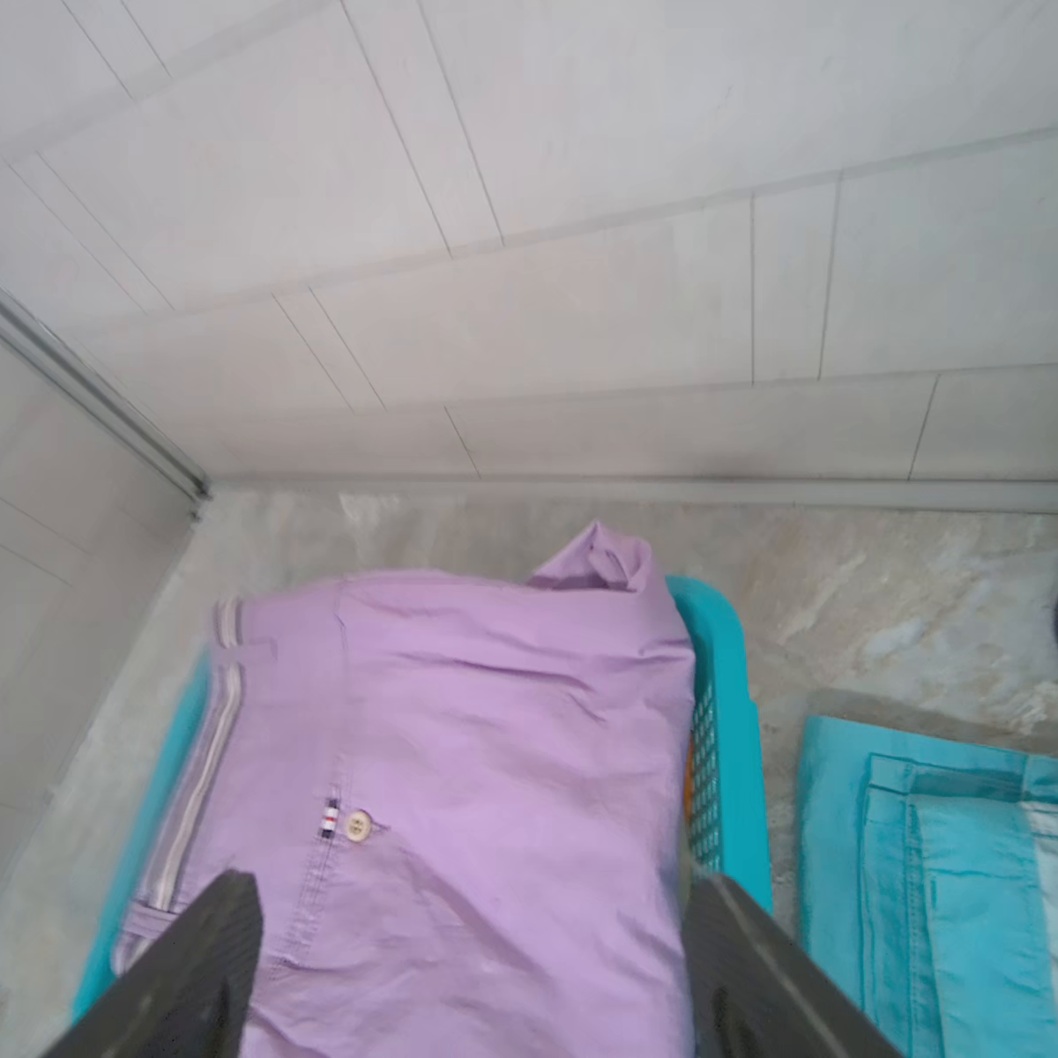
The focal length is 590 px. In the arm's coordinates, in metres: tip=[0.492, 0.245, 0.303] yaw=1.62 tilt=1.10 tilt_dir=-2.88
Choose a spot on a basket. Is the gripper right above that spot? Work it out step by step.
Basket: at (727, 780)
Going straight down, the gripper lands at: (663, 943)
Gap right in the picture ≈ 0.038 m
Gap up in the picture ≈ 0.054 m
Picture right, in the arm's axes = (cos(yaw), sin(yaw)) = (cos(1.62), sin(1.62)) = (-0.049, 0.999)
Picture up, in the arm's axes = (-sin(yaw), cos(yaw)) = (-0.999, -0.049)
Move = gap right × picture right + gap up × picture up = 0.038 × (-0.049, 0.999) + 0.054 × (-0.999, -0.049) = (-0.056, 0.035) m
New position = tip + move = (0.492, 0.245) + (-0.056, 0.035) = (0.436, 0.280) m
Length of the move = √((-0.056)² + 0.035²) = 0.066 m
Lined up (within 0.02 m)? 0.066 ≥ 0.02, so no
